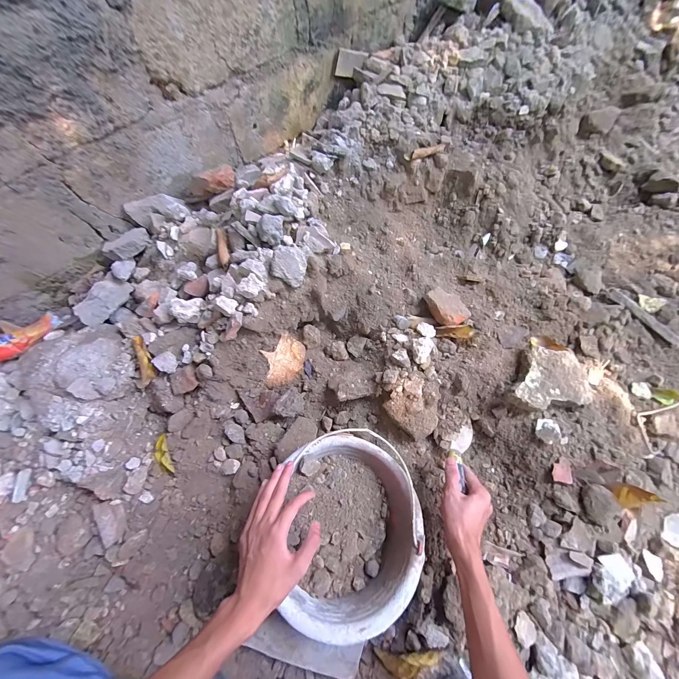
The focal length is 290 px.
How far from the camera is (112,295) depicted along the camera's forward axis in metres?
0.657

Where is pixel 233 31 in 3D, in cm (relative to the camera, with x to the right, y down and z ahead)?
(-21.9, -63.3, 58.7)

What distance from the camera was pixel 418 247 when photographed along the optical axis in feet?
2.287

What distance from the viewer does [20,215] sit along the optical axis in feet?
1.842

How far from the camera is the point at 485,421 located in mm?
575

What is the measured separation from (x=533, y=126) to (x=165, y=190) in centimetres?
93.0

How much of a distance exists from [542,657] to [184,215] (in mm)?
1054

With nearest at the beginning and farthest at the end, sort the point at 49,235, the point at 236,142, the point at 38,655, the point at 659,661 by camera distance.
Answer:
the point at 38,655, the point at 659,661, the point at 49,235, the point at 236,142

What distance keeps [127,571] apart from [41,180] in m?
0.768

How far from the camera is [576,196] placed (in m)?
0.792

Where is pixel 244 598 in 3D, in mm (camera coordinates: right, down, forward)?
(-115, 313, 345)

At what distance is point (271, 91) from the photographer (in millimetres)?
718

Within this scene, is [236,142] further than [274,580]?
Yes

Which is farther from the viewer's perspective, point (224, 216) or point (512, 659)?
point (224, 216)

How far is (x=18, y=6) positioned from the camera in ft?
1.326

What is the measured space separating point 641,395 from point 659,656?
0.432 m

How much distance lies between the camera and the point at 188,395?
0.627m

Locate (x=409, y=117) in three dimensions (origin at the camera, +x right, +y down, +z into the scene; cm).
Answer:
(16.1, -51.1, 65.6)

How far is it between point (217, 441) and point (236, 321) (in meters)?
0.275

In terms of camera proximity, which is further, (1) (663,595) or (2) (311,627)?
(1) (663,595)

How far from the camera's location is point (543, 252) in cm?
72.3

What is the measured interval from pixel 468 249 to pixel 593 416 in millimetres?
440

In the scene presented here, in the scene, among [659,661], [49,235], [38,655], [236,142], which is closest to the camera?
[38,655]
